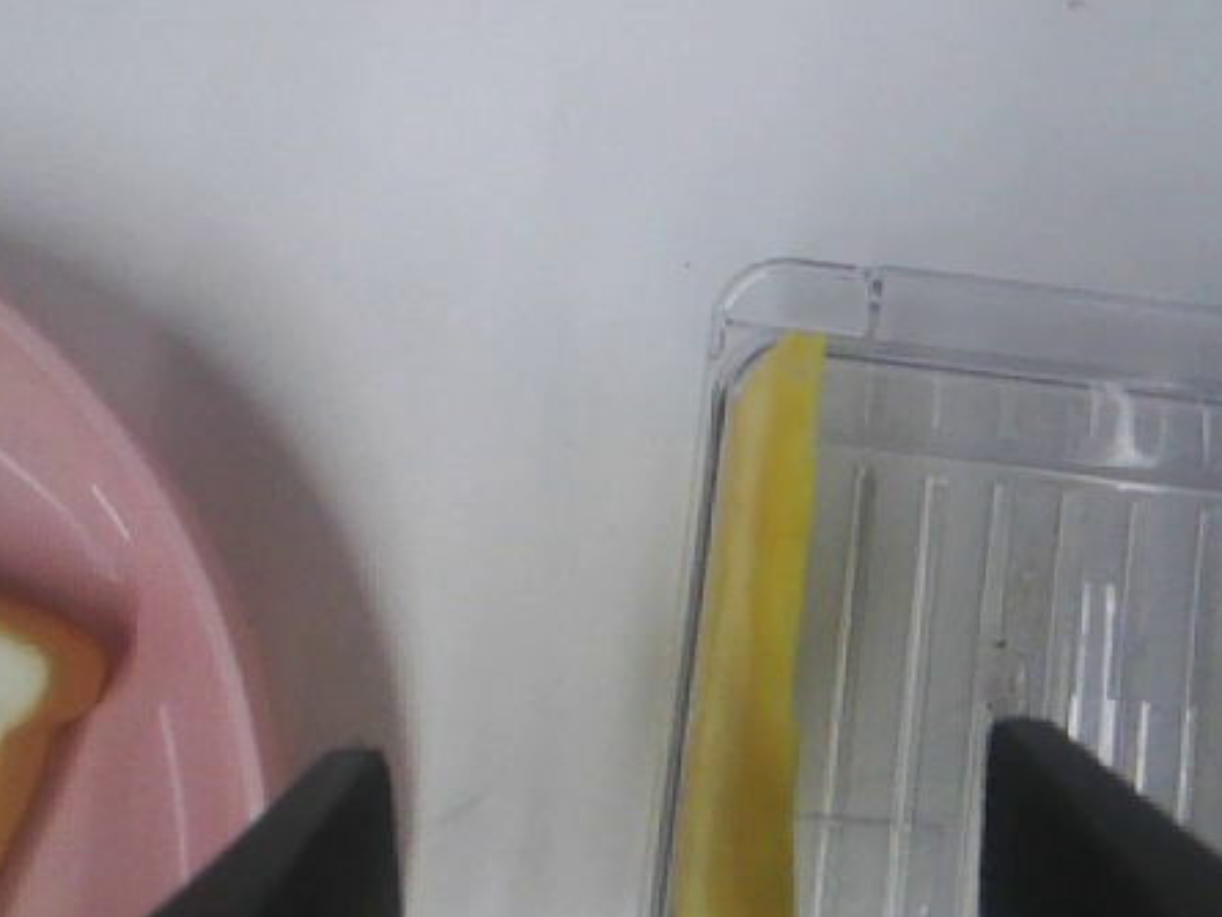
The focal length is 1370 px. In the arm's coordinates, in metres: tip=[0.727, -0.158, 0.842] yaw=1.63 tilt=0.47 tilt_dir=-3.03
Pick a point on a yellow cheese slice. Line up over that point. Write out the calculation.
Yellow cheese slice: at (748, 772)
Spot straight below the gripper: (670, 786)
Gap right in the image ≈ 0.007 m
Gap up in the image ≈ 0.003 m
Image right, in the arm's axes = (cos(yaw), sin(yaw)) = (cos(1.63), sin(1.63)) = (-0.059, 0.998)
Image up, in the arm's axes = (-sin(yaw), cos(yaw)) = (-0.998, -0.059)
Move = gap right · image right + gap up · image up = 0.007 · (-0.059, 0.998) + 0.003 · (-0.998, -0.059) = (-0.003, 0.007) m
New position = tip + move = (0.727, -0.158) + (-0.003, 0.007) = (0.724, -0.151) m
Distance to move = √((-0.003)² + 0.007²) = 0.008 m
Lined up before the move (within 0.02 m)? 0.008 < 0.02, so yes
